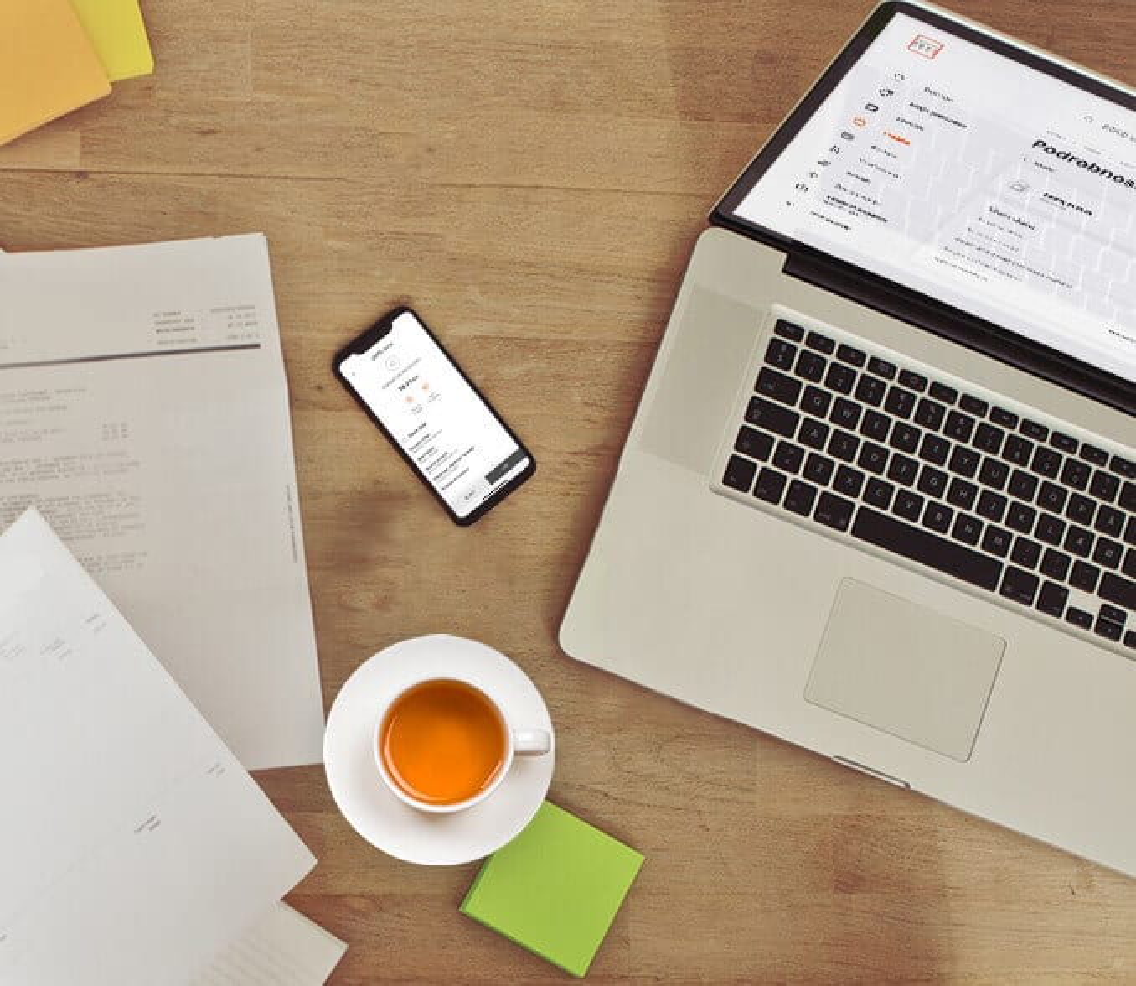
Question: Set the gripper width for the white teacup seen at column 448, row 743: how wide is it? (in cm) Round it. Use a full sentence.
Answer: The white teacup seen at column 448, row 743 has a width of 8 cm.

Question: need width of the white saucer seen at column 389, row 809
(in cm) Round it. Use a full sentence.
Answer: To fit around the white saucer seen at column 389, row 809, the fingers should spread 14 cm.

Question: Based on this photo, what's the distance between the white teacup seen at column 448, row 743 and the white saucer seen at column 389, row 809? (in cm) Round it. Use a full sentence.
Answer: The actual distance between the white teacup seen at column 448, row 743 and the white saucer seen at column 389, row 809 is close to 5 cm.

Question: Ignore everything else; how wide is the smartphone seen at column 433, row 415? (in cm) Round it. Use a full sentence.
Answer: The true width of the smartphone seen at column 433, row 415 is 6 cm.

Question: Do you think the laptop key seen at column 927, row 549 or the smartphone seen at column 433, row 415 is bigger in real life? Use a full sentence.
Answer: In actual size, the bigger of the smartphone seen at column 433, row 415 and the laptop key seen at column 927, row 549 is the smartphone.

